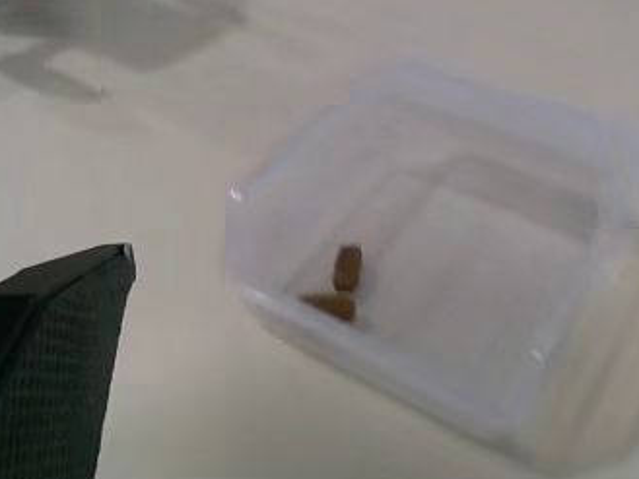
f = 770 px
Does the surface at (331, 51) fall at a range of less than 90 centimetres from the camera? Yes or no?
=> yes
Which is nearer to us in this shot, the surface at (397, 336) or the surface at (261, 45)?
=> the surface at (397, 336)
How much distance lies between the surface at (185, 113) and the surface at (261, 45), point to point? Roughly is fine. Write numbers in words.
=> six centimetres
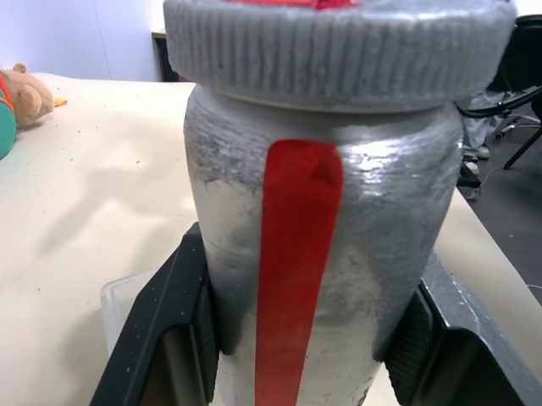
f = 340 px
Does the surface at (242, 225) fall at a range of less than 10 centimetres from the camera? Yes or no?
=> yes
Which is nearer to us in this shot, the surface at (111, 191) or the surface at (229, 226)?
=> the surface at (229, 226)
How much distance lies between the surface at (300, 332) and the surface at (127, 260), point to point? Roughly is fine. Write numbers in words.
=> twenty-three centimetres
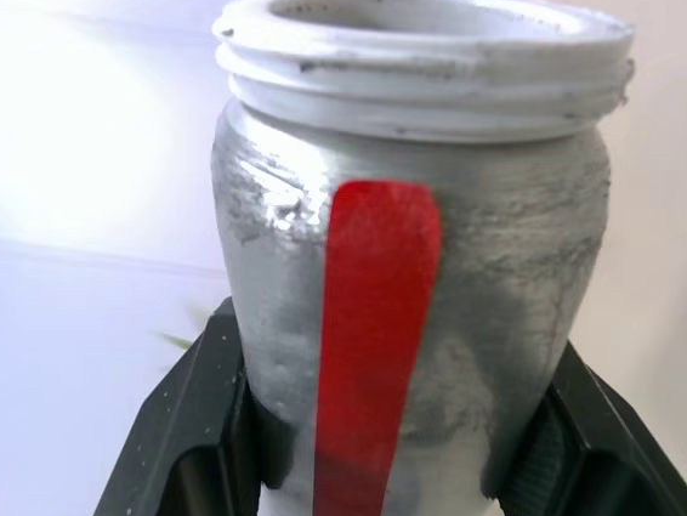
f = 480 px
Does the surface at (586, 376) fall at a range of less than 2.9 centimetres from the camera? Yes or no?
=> no
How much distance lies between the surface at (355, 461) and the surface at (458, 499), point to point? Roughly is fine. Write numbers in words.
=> two centimetres
